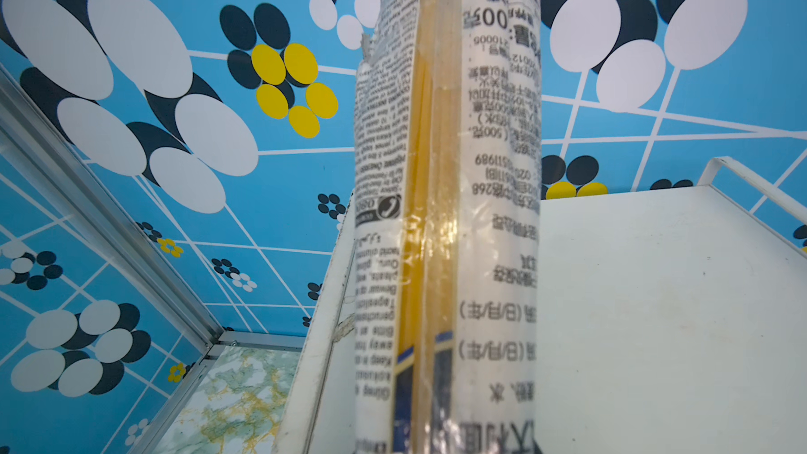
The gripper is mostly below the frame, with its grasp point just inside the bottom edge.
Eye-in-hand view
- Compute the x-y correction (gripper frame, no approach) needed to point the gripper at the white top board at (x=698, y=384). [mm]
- 116 mm to the right, 26 mm down.
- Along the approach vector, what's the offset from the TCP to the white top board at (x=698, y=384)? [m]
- 0.034 m.
